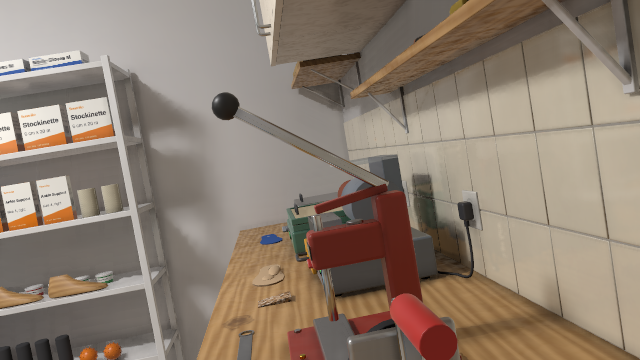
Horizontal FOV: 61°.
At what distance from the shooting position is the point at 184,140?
2723mm

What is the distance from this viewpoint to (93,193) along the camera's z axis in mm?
2342

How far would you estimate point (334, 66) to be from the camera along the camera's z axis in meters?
2.208

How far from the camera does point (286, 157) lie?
2778mm

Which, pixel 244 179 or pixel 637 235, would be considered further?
pixel 244 179

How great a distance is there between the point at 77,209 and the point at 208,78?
2.996 ft

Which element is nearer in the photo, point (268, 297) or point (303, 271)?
point (268, 297)

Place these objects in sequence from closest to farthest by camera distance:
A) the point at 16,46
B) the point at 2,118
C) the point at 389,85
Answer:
the point at 389,85 < the point at 2,118 < the point at 16,46

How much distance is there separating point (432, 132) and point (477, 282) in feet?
1.333

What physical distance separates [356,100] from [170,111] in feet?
3.177

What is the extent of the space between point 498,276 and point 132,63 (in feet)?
7.119

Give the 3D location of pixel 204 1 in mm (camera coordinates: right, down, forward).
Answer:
(-574, -887, 2707)

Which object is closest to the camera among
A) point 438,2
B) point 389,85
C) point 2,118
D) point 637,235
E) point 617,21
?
point 617,21

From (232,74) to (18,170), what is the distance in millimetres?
1138

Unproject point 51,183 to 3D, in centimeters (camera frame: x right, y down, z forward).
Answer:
(-113.5, 1.5, 230.2)

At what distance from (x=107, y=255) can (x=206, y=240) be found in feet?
1.606

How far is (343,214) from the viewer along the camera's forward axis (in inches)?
70.88

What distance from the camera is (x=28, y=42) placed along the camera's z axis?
2631mm

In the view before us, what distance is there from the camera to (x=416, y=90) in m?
1.453

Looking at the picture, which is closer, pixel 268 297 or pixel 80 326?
pixel 268 297

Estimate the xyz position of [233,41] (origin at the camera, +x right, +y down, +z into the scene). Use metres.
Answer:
(-0.433, -0.694, 2.729)

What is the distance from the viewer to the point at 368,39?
1868 mm

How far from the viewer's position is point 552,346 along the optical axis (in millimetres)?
787
